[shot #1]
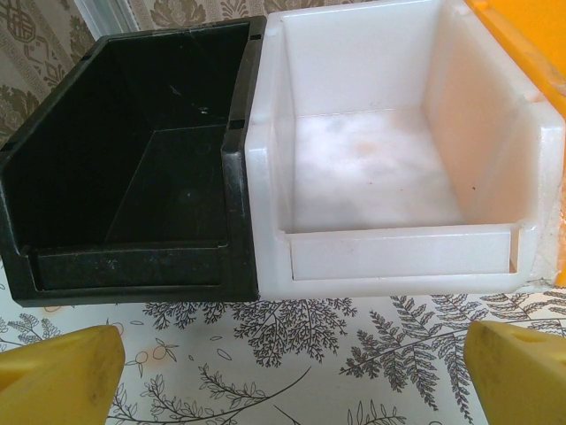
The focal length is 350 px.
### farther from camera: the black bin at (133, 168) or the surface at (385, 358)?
The black bin at (133, 168)

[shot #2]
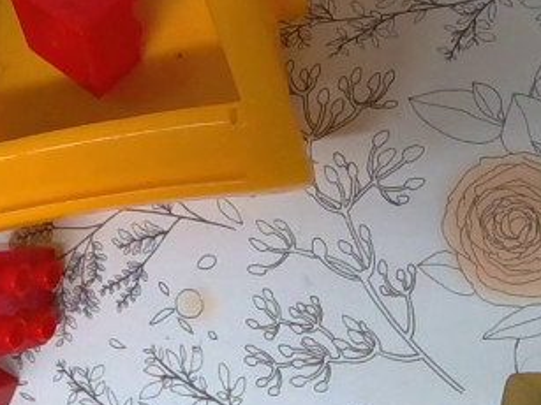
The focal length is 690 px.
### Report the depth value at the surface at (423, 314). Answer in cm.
Around 19.3 centimetres

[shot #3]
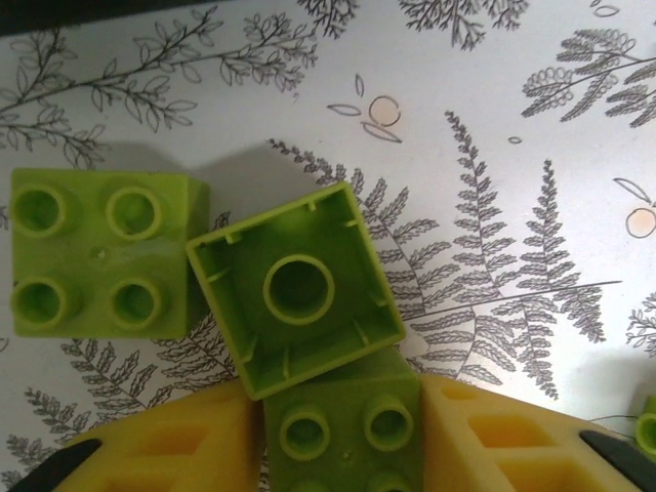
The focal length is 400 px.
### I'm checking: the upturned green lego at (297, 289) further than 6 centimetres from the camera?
Yes

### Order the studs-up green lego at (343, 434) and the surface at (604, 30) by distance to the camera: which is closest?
The studs-up green lego at (343, 434)

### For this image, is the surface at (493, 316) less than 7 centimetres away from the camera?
No

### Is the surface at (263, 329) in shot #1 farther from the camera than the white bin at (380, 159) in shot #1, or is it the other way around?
The white bin at (380, 159) in shot #1

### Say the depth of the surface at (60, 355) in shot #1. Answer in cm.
Around 7.3 centimetres

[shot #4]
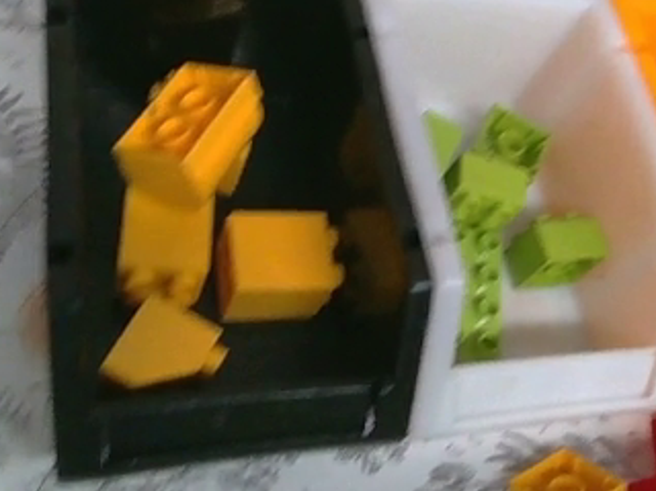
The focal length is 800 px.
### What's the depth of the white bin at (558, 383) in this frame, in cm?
Around 30.4 centimetres

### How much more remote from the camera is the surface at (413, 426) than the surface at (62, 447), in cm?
Around 4.2 centimetres

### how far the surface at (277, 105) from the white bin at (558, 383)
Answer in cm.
Around 17.4 centimetres

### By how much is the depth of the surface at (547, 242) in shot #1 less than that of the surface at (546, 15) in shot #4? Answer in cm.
21.9 centimetres

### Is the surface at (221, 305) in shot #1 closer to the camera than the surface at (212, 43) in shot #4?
Yes

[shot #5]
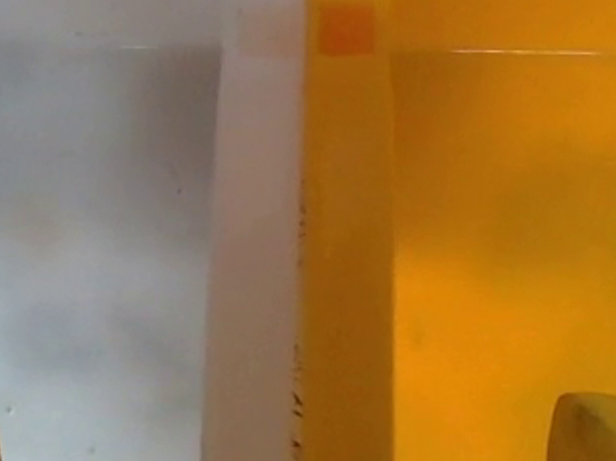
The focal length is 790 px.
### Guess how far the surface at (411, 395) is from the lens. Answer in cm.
Around 16.4 centimetres

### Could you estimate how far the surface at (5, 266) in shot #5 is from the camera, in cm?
Around 16.9 centimetres

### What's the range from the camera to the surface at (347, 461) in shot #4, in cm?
Around 30.9 centimetres

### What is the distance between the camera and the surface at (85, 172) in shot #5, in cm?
Around 17.1 centimetres

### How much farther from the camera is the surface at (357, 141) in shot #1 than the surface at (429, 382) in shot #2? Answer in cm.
6.2 centimetres

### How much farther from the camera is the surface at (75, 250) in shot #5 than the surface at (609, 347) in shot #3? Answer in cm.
6.4 centimetres

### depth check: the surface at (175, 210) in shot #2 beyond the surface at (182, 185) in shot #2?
Yes

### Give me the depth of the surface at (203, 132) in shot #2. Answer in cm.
Around 16.5 centimetres

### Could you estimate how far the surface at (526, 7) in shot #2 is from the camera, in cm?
Around 18.7 centimetres

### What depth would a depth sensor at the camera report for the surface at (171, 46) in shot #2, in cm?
Around 21.2 centimetres

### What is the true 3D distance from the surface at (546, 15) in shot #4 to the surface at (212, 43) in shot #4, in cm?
Around 14.9 centimetres

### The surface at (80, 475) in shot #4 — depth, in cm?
Around 25.2 centimetres

